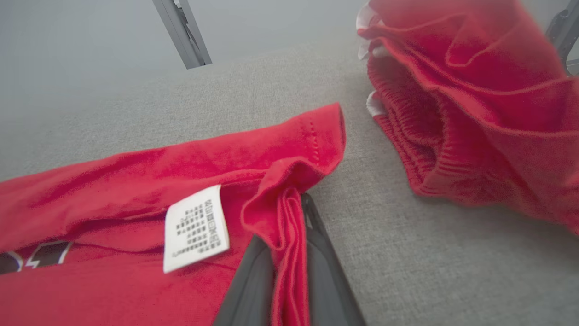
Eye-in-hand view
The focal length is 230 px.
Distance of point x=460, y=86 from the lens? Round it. 9 centimeters
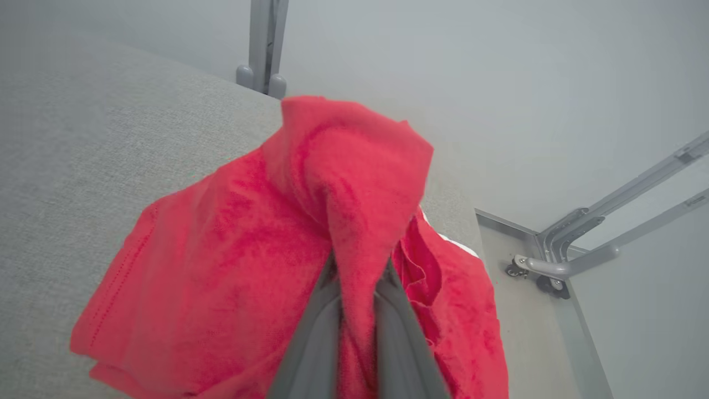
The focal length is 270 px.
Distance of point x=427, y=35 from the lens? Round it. 54 centimeters
